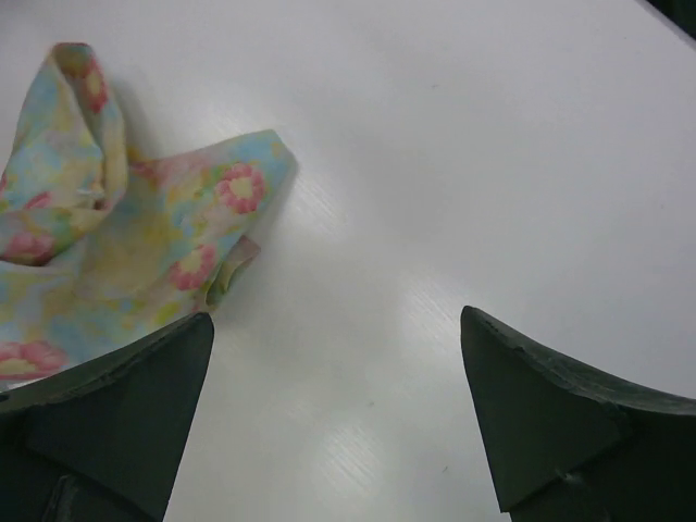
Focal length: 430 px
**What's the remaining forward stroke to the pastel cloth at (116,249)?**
Approximately 6.5 inches.

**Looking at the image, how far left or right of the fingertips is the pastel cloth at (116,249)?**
It comes to 7.6 inches left.

